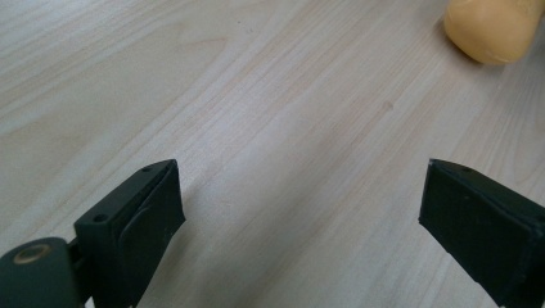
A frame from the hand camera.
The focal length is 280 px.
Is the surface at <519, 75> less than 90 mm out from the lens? No.
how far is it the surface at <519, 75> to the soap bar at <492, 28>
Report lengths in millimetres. 52 mm.
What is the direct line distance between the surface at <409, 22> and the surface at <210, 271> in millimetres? 183 mm.
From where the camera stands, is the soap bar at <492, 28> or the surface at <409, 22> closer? The soap bar at <492, 28>.
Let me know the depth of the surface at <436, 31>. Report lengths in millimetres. 178 mm.
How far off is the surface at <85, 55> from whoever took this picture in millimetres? 128 mm.
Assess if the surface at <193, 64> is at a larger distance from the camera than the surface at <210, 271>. Yes.
